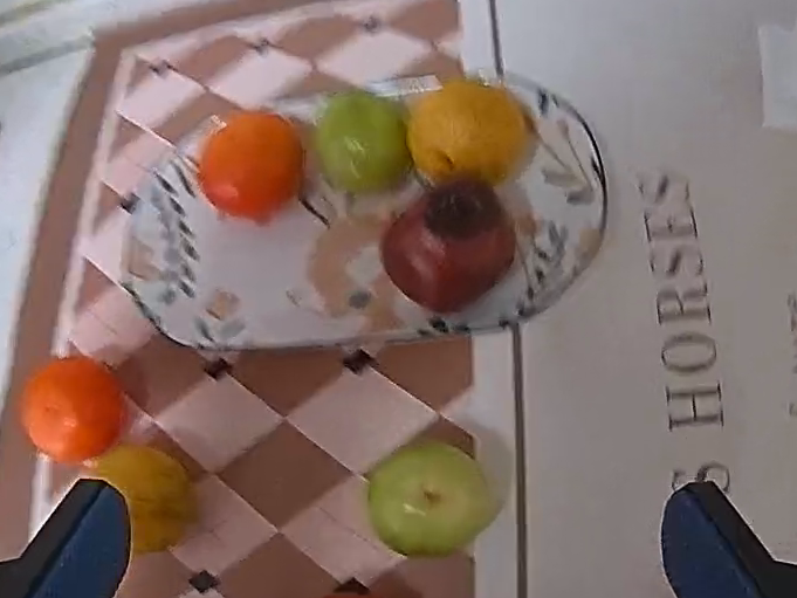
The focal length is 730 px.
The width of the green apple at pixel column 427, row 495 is 5.2 centimeters.
